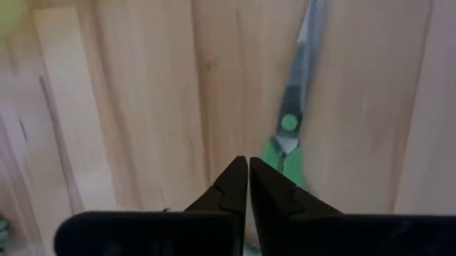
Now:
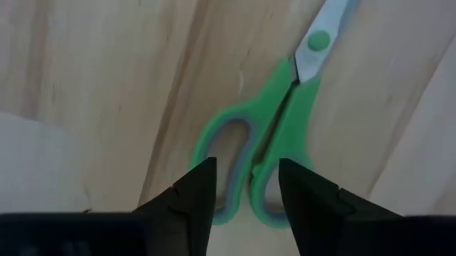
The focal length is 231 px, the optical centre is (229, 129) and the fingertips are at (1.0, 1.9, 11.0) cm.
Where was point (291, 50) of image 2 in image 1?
[272, 135]
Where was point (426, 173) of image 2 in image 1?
out of view
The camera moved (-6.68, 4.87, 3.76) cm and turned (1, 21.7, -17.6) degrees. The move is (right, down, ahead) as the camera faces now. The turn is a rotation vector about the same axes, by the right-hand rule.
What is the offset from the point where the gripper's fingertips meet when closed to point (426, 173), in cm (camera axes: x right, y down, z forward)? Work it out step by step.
In image 1: out of view, so can't triangulate
Estimated depth ≈ 17.0 cm
Right of the camera ≈ 14.7 cm
Down from the camera ≈ 3.2 cm
Offset = (right, down, depth) - fingertips = (14.7, 3.2, 17.0) - (1.0, 1.9, 11.0) = (13.7, 1.3, 6.0) cm
Would the fingertips close on that exact spot? no
